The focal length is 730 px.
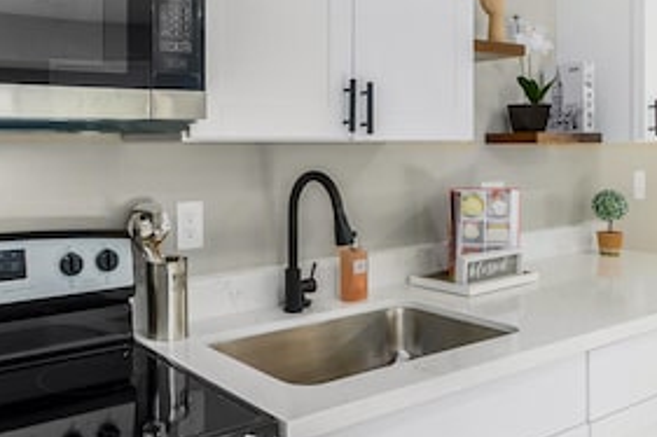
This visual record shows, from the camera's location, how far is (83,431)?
3.91 feet

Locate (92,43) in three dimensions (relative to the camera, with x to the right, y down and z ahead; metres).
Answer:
(-0.42, -0.31, 1.24)

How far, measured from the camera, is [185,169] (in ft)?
6.03

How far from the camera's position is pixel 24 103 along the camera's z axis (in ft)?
3.82

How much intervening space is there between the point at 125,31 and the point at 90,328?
0.68 metres

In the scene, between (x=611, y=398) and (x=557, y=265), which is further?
(x=557, y=265)

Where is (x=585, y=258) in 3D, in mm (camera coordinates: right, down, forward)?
(930, 132, 2921)

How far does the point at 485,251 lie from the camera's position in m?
2.33

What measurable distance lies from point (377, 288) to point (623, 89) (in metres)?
1.22

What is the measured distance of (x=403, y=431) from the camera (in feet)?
4.92

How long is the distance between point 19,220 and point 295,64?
72cm

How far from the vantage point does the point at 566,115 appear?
9.30 ft

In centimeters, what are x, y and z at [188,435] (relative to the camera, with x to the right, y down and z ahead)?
(-23, 34, 118)

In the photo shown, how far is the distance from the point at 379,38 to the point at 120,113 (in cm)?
78

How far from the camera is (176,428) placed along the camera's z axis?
1.21 meters

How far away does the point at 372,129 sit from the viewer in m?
1.81

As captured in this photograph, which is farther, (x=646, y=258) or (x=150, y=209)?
(x=646, y=258)

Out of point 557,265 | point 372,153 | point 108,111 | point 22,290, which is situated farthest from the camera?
point 557,265

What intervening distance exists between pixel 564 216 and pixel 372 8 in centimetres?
152

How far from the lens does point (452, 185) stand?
256 cm

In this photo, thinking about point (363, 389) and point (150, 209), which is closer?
point (363, 389)

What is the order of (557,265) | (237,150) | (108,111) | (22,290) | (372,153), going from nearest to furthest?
(108,111) → (22,290) → (237,150) → (372,153) → (557,265)

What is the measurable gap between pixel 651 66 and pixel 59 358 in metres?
2.25
